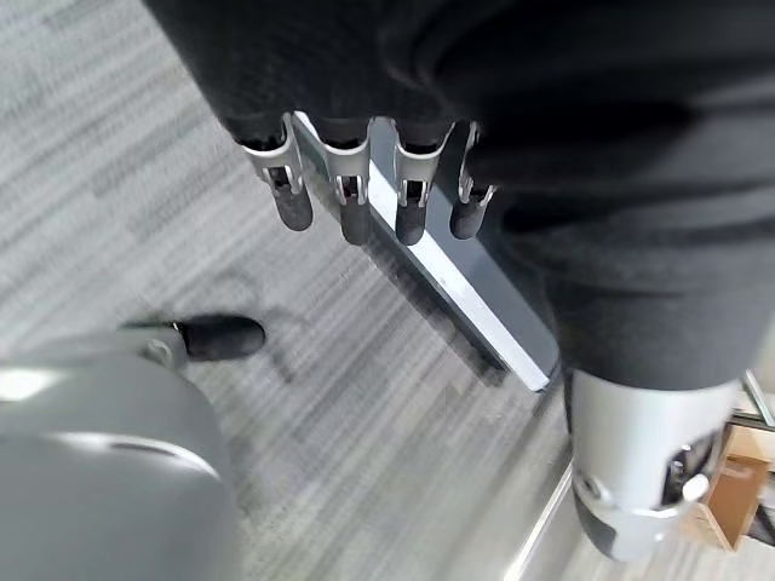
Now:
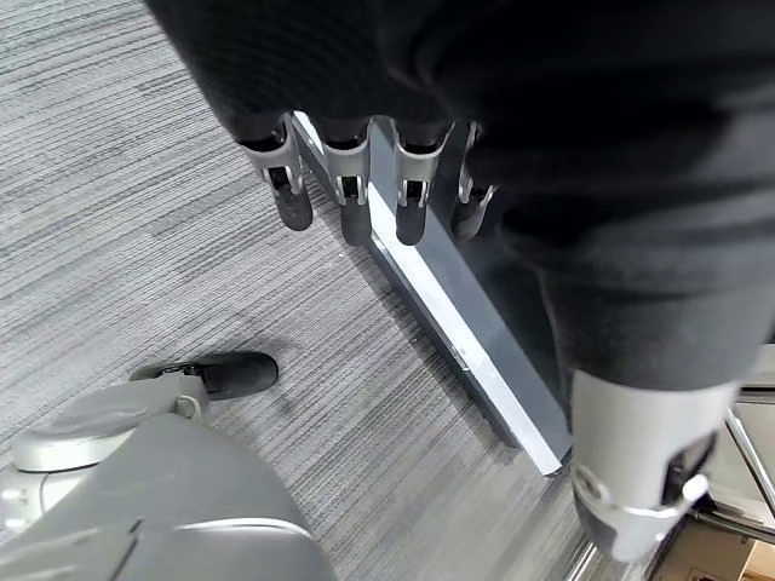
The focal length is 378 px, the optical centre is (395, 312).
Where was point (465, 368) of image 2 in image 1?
[448, 299]
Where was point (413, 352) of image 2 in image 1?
[395, 290]
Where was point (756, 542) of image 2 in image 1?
[736, 429]
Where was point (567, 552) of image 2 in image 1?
[561, 457]
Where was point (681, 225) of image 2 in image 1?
on the gripper
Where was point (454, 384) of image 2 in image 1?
[439, 316]
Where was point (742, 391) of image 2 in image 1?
hidden
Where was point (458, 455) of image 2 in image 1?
[450, 384]
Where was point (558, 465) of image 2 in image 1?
[546, 380]
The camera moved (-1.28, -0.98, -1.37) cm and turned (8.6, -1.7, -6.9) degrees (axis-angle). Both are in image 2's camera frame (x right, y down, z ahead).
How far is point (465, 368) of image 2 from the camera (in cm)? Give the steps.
In image 1: (448, 299)
Lens distortion: small
With the camera's turn undone = (448, 299) rotated by (-8.6, 1.7, 6.9) degrees = (458, 363)
Disparity in x = 458 - 465 = -7 px, too small to triangulate
Depth: about 56.2 cm
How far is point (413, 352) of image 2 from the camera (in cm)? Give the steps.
In image 1: (395, 290)
Lens distortion: small
With the camera's turn undone = (395, 290) rotated by (-8.6, 1.7, 6.9) degrees = (405, 348)
Disparity in x = 405 - 413 = -8 px, too small to triangulate
Depth: about 67.5 cm
